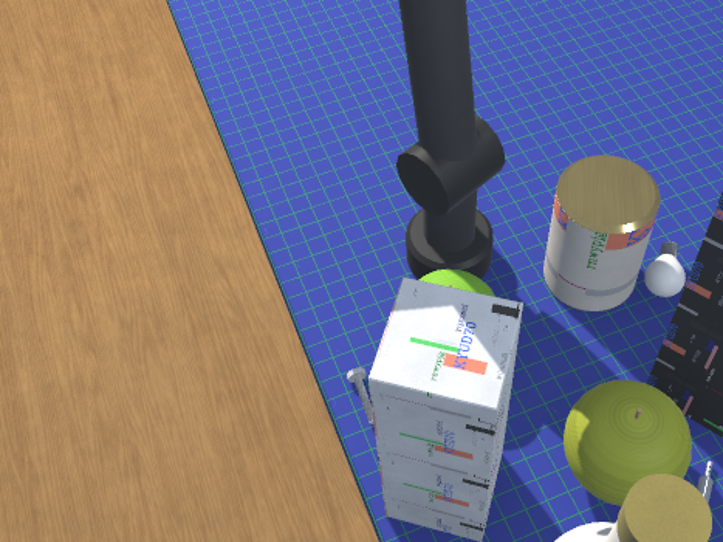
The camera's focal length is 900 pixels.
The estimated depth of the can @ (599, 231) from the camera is 62.5 cm.
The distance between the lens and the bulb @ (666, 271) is 69.2 cm.
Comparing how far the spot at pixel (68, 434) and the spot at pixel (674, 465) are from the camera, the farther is the spot at pixel (68, 434).
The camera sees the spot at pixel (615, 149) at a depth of 80.7 cm.
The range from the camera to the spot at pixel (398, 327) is 48.2 cm.
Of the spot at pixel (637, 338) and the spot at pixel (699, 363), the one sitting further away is the spot at pixel (637, 338).
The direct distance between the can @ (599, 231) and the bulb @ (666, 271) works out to 10.1 cm.
